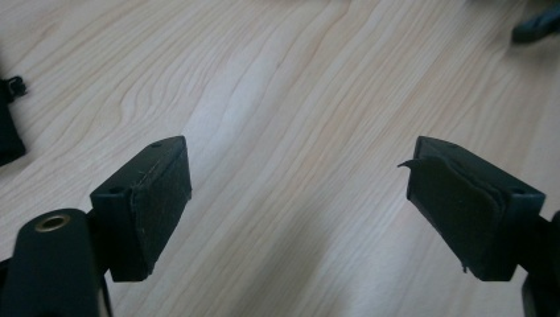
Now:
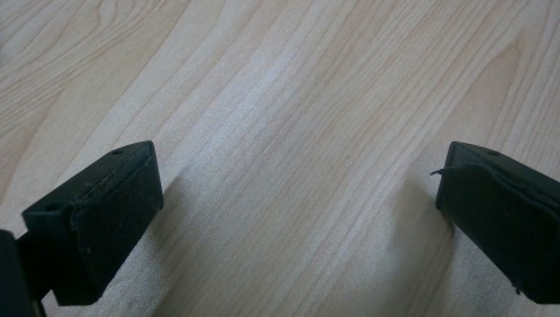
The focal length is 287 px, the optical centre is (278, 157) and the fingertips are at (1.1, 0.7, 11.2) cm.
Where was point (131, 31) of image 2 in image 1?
[148, 128]
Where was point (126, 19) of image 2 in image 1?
[143, 116]
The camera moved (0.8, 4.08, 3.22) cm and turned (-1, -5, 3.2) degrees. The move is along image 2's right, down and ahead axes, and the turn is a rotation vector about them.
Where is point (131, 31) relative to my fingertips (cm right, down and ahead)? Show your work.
Same point in image 1: (148, 128)
Lens distortion: small
Corrected for the turn = (148, 128) rotated by (1, 5, -3.2) degrees = (175, 130)
Parallax in y = 130 − 31 = 99 px
Pixels from centre = 130 − 157 = -27 px
Depth = (focal length × move down − pixels from centre × move ahead) ÷ parallax = (287 × 4.08 − (-27) × 3.22) ÷ 99 = (1170.96 − (-86.94)) ÷ 99 = 1257.9 ÷ 99 = 12.7 cm
Right of the camera ≈ -6.6 cm
Down from the camera ≈ -5.7 cm
From the fingertips = (right, down, depth) − fingertips = (-6.6, -5.7, 12.7) − (1.1, 0.7, 11.2) = (-7.7, -6.4, 1.5) cm
Between the fingers? no
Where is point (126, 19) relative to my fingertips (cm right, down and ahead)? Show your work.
Same point in image 1: (143, 116)
Lens distortion: small
Corrected for the turn = (143, 116) rotated by (1, 5, -3.2) degrees = (170, 119)
Parallax in y = 119 − 19 = 100 px
Pixels from centre = 119 − 157 = -38 px
Depth = (focal length × move down − pixels from centre × move ahead) ÷ parallax = (287 × 4.08 − (-38) × 3.22) ÷ 100 = (1170.96 − (-122.36)) ÷ 100 = 1293.32 ÷ 100 = 12.9 cm
Right of the camera = (x − centre x) × depth ÷ focal length = (126 − 278) × 12.9 ÷ 287 = -6.8 cm
Down from the camera = (y − centre y) × depth ÷ focal length = (19 − 157) × 12.9 ÷ 287 = -6.2 cm
From the fingertips = (right, down, depth) − fingertips = (-6.8, -6.2, 12.9) − (1.1, 0.7, 11.2) = (-7.9, -6.9, 1.7) cm
Between the fingers? no
